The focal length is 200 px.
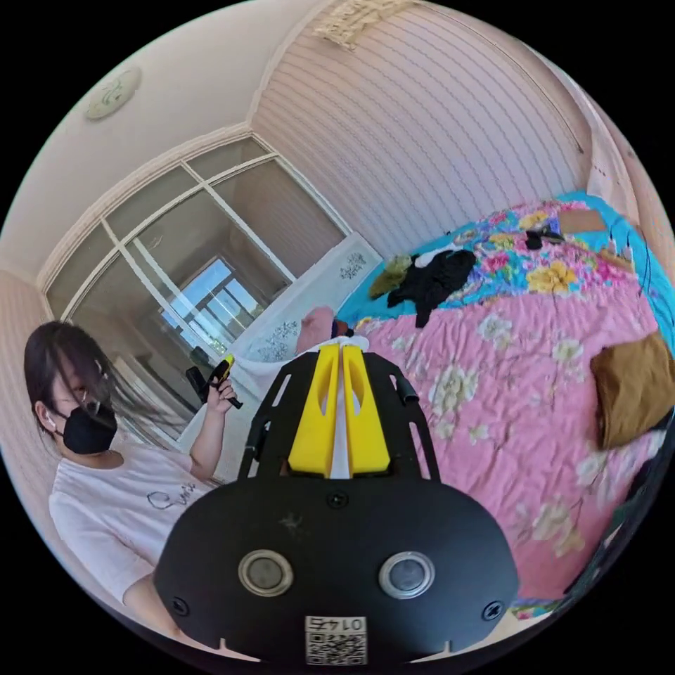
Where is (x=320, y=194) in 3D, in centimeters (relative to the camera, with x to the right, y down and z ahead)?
(-22.7, -178.9, 193.8)

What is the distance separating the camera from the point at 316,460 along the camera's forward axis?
0.196 feet

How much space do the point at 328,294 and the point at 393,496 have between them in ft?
6.306

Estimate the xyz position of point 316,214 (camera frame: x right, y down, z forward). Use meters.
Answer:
(-0.285, -1.641, 2.161)

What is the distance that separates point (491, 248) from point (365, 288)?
1185 mm

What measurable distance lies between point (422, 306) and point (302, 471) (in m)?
1.073

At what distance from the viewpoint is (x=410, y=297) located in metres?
1.140

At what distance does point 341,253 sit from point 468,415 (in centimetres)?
196.2

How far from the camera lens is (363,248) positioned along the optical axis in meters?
2.125

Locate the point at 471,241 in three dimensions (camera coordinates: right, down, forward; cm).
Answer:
(93.8, -73.8, 110.1)

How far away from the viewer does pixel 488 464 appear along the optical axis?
332mm

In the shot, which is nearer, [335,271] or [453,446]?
[453,446]

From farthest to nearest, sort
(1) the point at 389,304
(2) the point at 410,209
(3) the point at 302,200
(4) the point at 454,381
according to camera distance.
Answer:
(3) the point at 302,200
(2) the point at 410,209
(1) the point at 389,304
(4) the point at 454,381

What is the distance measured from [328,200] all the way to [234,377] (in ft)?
7.117

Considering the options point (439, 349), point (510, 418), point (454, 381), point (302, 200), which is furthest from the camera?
point (302, 200)

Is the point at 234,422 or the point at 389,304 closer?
the point at 389,304

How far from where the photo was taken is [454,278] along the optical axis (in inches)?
36.88

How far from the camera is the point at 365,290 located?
184.6 centimetres

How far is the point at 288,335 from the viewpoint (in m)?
1.695

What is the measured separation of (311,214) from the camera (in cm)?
219.2

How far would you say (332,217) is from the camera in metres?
2.091

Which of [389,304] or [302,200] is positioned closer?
[389,304]

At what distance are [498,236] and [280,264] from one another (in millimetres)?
1674
